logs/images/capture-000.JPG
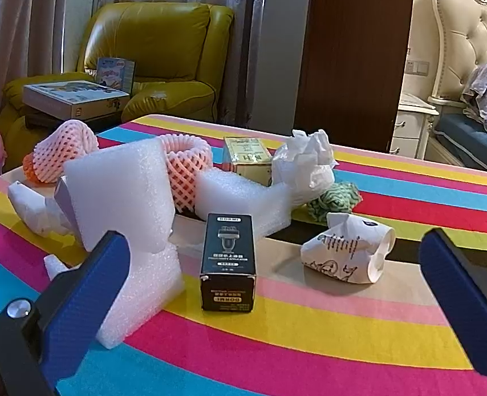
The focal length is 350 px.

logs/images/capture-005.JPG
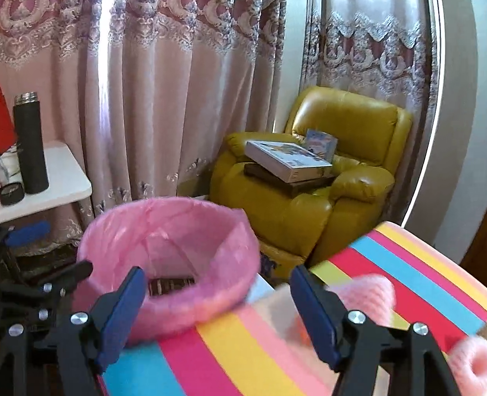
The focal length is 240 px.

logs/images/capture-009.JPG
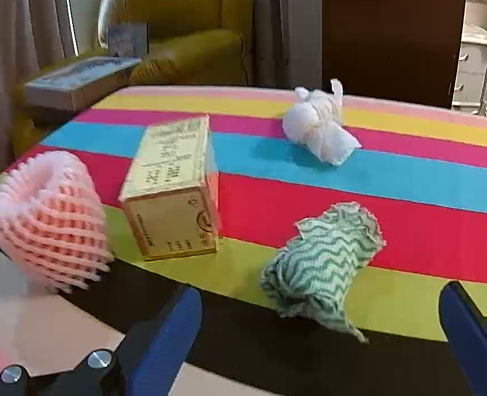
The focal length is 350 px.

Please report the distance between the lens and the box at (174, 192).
186 millimetres
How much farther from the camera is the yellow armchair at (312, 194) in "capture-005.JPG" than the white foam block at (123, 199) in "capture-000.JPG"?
868 millimetres
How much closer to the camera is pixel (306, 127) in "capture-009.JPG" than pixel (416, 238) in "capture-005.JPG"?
156 millimetres
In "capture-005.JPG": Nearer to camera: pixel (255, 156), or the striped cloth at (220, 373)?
The striped cloth at (220, 373)
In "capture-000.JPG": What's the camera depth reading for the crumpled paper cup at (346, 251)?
283 millimetres
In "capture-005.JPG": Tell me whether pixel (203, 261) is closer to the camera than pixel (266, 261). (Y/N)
Y
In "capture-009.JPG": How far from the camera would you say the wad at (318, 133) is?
262 millimetres
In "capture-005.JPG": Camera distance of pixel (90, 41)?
607 millimetres
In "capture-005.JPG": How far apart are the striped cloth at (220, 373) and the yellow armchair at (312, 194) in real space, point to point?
986 millimetres
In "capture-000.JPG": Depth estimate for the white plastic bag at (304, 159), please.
336 millimetres
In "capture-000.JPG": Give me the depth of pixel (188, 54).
1584 millimetres
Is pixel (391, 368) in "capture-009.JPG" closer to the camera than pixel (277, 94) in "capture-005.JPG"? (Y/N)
Y
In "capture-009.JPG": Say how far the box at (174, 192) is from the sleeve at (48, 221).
75 millimetres
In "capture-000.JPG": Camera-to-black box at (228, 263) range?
254 millimetres
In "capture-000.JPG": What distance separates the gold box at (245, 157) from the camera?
413 millimetres
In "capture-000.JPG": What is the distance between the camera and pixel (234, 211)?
329 millimetres
